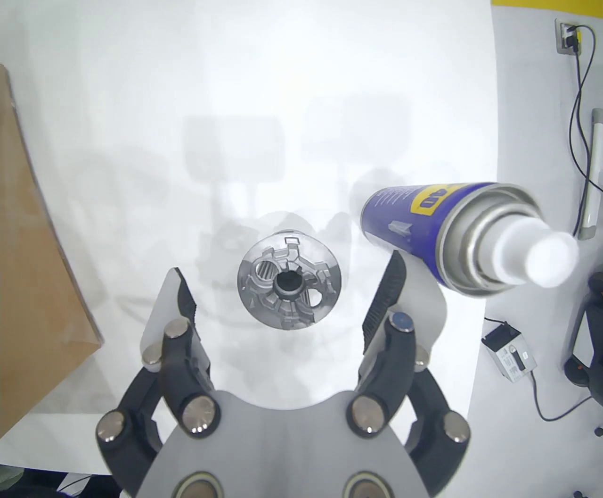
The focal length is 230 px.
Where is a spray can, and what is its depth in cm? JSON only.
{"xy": [484, 239], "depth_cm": 7.6}
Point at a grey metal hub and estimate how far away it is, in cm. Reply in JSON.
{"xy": [289, 277], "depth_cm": 10.9}
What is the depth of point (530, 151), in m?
0.718
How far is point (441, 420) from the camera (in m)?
0.068
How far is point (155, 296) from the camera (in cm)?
19.0
